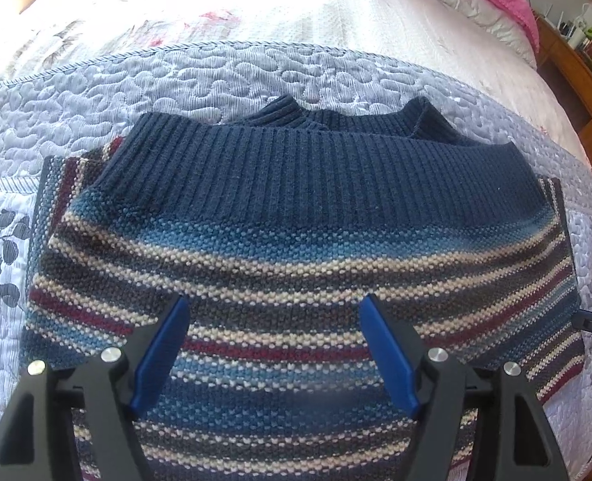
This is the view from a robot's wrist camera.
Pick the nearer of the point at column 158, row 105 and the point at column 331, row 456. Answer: the point at column 331, row 456
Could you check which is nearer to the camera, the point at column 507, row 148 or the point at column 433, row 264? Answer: the point at column 433, row 264
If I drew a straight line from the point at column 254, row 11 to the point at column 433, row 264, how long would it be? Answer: 13.1 inches
